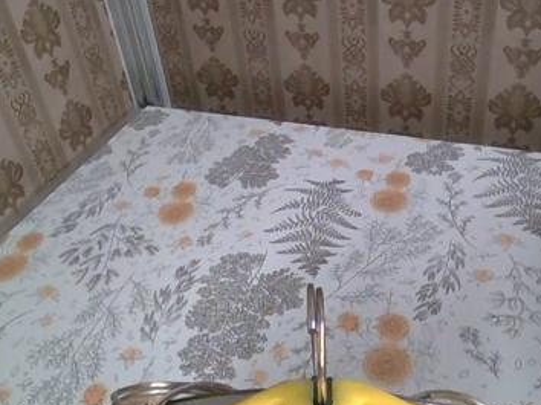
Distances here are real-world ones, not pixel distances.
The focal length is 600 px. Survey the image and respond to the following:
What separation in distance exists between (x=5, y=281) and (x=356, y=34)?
19.65 inches

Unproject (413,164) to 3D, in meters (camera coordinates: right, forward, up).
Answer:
(0.171, 0.699, 0.046)

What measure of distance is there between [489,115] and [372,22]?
7.59 inches

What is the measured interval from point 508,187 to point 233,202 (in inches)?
12.13

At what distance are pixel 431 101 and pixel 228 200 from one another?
303 millimetres

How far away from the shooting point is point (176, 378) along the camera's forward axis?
0.502m

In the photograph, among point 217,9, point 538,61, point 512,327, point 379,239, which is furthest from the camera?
point 217,9

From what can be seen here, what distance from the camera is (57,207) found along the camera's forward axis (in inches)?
28.17

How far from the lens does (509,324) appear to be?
1.638 feet

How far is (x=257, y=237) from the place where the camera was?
630mm

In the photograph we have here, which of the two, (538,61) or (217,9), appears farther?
(217,9)

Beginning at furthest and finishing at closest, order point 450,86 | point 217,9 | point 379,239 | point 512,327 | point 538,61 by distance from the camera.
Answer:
1. point 217,9
2. point 450,86
3. point 538,61
4. point 379,239
5. point 512,327

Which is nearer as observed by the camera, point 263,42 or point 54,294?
point 54,294

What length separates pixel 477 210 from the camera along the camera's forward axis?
62.0cm

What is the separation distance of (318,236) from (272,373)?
17.3 cm

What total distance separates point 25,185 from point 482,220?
54.6 cm

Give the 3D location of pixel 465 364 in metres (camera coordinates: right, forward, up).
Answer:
(0.158, 0.474, -0.131)

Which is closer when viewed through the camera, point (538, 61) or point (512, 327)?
point (512, 327)

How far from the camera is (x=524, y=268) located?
1.798 feet

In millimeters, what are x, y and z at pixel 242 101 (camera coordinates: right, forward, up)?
(-41, 896, 151)

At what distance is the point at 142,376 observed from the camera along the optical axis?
1.662 feet

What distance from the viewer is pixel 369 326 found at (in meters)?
0.518

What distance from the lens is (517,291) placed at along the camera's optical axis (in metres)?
0.527
